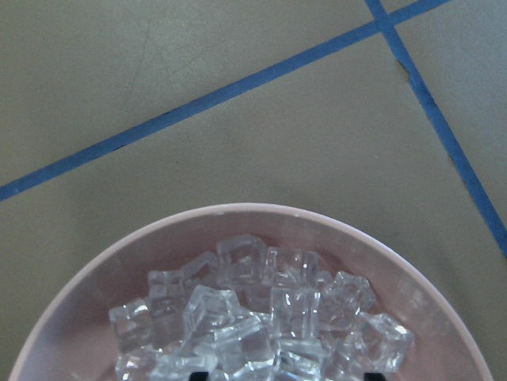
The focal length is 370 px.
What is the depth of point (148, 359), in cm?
19.3
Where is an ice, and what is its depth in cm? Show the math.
Pixel: (295, 305)
Edges: (294, 337), (295, 289)
Size in pixels = √((295 - 294)² + (337 - 289)²) = 48 px
True size ≈ 2.3 cm
Distance from the camera = focal length × true size / size in pixels = 370 × 2.3 / 48 = 17.7 cm
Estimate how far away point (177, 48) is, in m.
0.27
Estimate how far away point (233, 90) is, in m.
0.27
